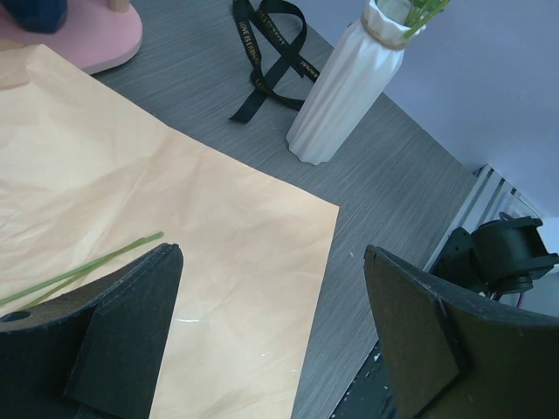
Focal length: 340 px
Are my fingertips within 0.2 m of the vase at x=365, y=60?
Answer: No.
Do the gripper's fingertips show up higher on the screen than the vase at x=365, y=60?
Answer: No.
